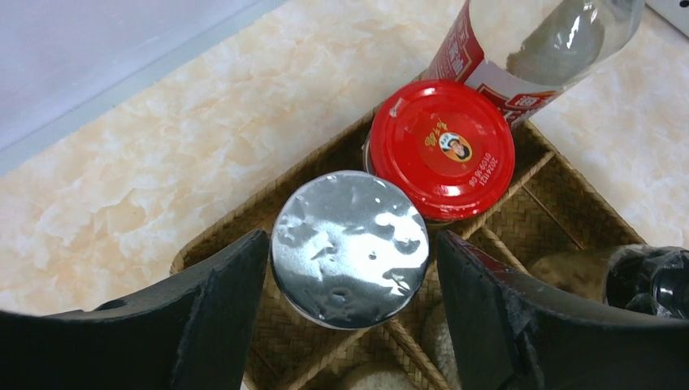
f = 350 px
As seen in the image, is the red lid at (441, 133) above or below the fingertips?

above

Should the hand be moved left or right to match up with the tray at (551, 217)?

right

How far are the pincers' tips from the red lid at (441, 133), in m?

approximately 0.061 metres

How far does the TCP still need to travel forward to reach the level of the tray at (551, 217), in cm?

approximately 9.7 centimetres

